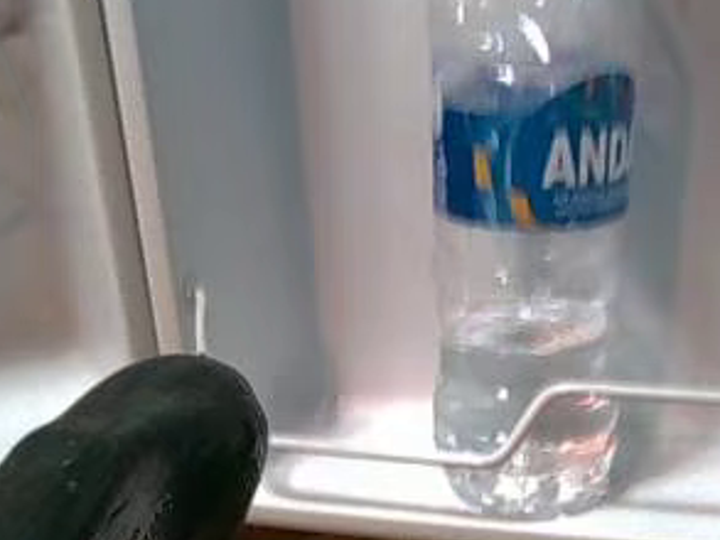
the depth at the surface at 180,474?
Around 0.079 meters.

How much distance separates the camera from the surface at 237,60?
Around 0.351 meters.

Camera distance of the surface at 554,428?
Around 0.340 meters.

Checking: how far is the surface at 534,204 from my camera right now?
Around 0.310 meters.

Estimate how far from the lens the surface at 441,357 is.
Around 0.353 meters.

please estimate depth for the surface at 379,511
Around 0.340 meters.

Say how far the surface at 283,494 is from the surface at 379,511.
Around 0.038 meters.

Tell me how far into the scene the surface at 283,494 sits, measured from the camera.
Around 0.357 meters.

